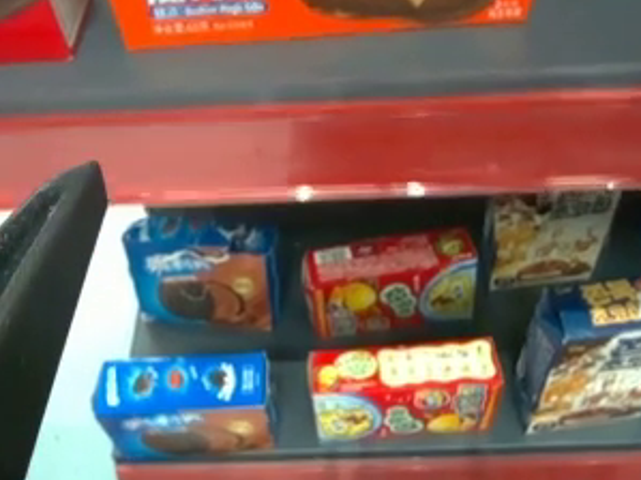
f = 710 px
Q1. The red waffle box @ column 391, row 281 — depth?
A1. 0.590 m

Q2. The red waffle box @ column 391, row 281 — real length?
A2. 0.142 m

